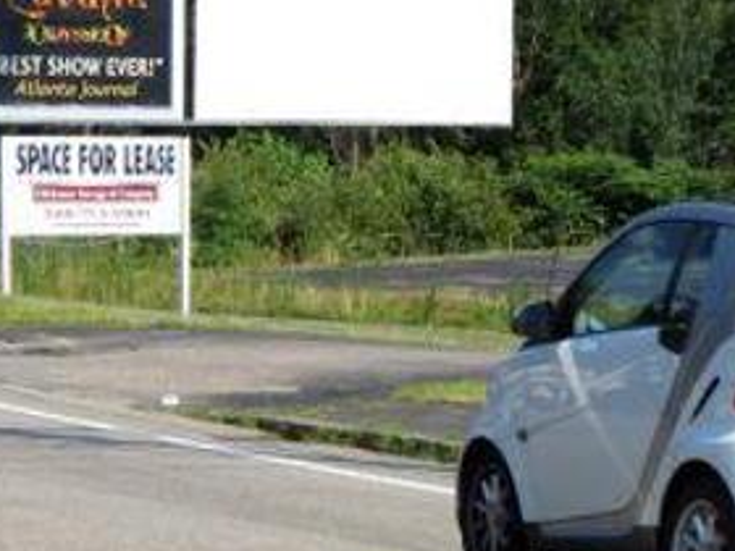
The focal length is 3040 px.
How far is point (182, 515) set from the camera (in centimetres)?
1668

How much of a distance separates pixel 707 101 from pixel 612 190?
8.12 meters

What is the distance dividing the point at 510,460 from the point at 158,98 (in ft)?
105

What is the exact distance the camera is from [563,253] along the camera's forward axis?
58.1 metres

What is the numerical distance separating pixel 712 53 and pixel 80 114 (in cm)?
2566

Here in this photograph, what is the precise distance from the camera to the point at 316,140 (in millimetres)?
68349

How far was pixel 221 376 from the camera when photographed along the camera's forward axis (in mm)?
27654

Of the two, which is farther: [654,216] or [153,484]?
[153,484]

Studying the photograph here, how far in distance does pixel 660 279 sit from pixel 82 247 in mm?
34330

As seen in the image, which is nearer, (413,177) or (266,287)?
(266,287)

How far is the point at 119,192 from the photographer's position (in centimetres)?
4032

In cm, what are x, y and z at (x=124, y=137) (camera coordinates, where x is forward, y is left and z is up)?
(4061, 322, 183)

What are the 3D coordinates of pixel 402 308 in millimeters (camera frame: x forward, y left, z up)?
(38409, -448, -414)

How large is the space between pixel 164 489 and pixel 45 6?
1107 inches

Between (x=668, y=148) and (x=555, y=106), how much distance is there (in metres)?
5.03

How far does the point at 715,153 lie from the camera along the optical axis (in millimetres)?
68448

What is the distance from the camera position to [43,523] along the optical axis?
1610 cm

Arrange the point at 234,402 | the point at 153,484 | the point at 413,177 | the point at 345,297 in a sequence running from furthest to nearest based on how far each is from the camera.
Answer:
the point at 413,177 > the point at 345,297 > the point at 234,402 > the point at 153,484

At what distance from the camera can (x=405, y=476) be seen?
19808 mm

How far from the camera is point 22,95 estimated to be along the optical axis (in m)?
45.7

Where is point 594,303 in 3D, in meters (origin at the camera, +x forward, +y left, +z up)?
(13.25, -0.99, -0.12)

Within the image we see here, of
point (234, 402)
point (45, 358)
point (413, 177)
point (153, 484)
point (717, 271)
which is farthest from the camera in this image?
point (413, 177)
